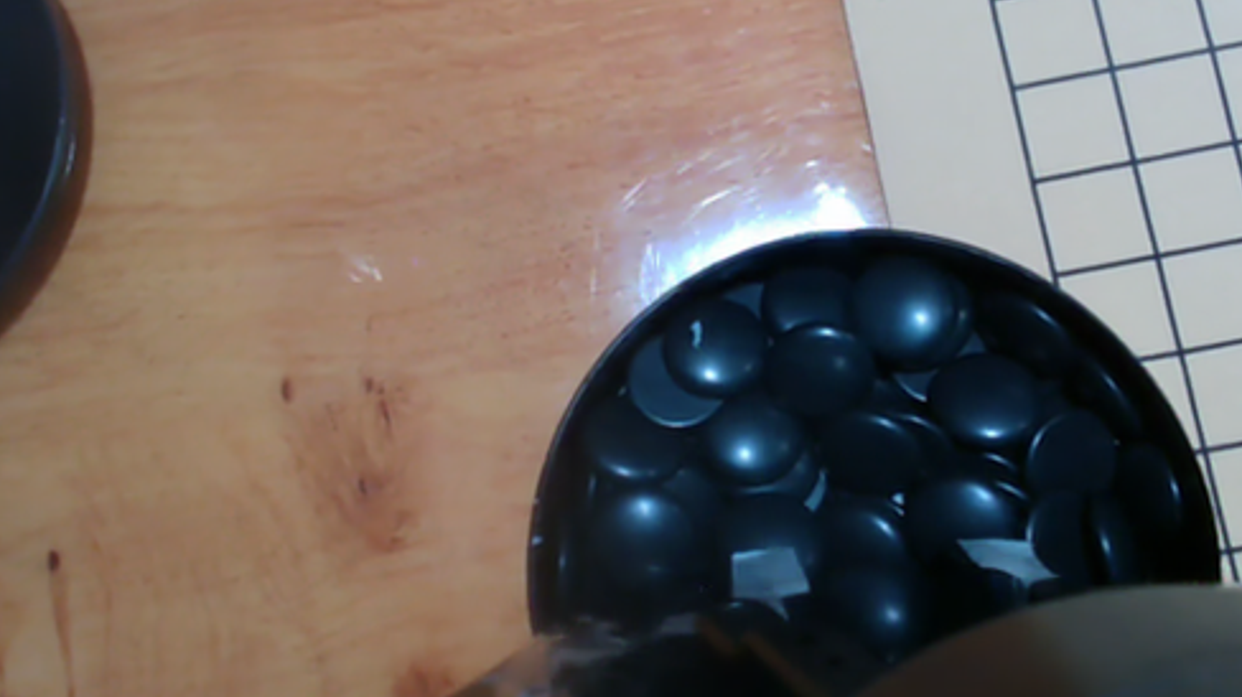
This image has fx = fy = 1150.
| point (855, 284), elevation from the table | 0.037 metres. |
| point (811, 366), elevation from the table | 0.036 metres. |
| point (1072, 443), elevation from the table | 0.037 metres. |
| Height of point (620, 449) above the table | 0.036 metres. |
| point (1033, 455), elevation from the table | 0.038 metres. |
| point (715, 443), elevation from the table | 0.034 metres. |
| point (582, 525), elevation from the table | 0.037 metres. |
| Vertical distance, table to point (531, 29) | 0.000 metres. |
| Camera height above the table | 0.268 metres. |
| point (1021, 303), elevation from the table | 0.041 metres. |
